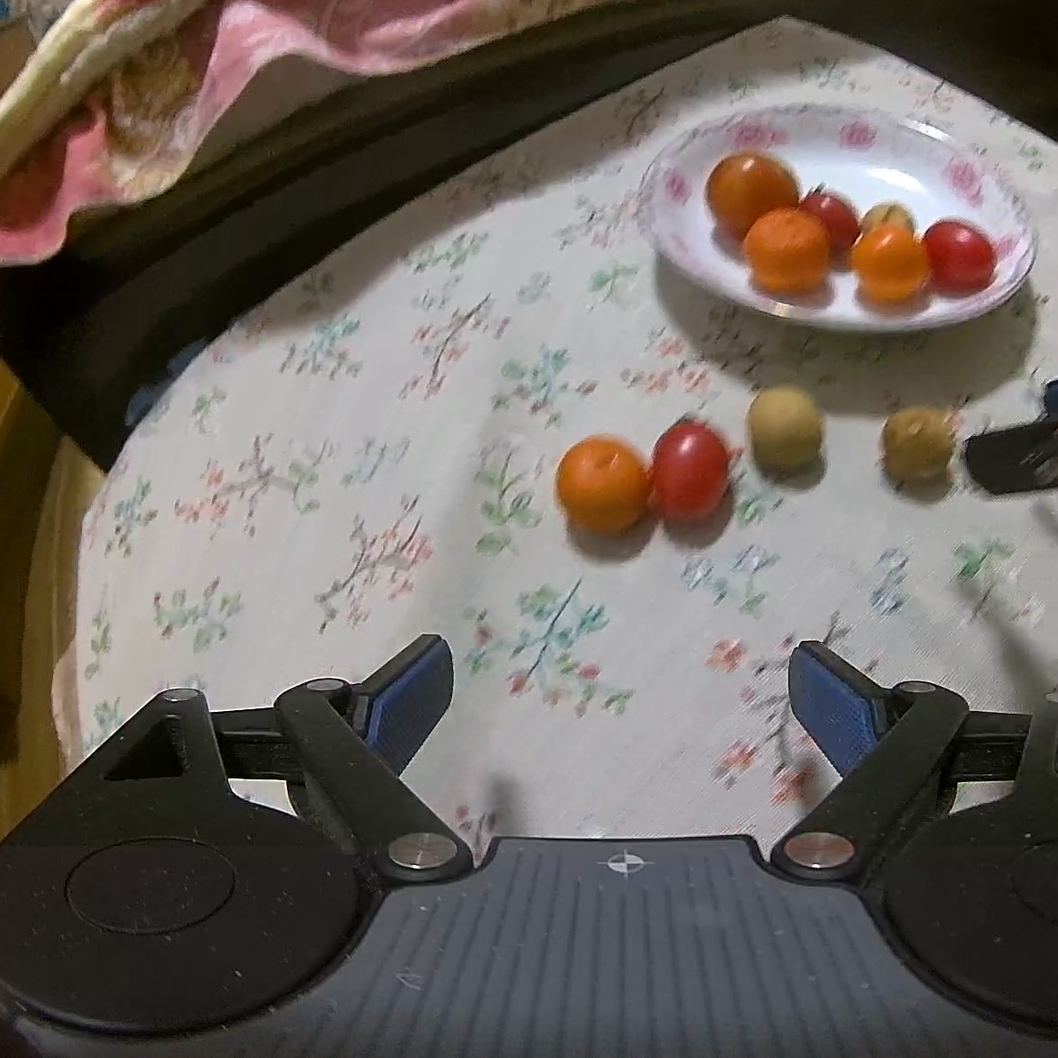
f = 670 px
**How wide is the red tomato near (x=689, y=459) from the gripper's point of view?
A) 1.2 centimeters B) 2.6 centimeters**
B)

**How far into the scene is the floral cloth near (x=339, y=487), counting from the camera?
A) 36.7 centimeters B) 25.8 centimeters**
B)

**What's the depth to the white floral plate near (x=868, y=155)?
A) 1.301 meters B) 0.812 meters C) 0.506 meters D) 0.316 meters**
D)

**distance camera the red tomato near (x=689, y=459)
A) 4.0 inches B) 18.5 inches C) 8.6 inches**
C)

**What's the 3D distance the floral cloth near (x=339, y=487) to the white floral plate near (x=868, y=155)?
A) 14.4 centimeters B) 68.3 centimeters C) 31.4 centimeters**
C)

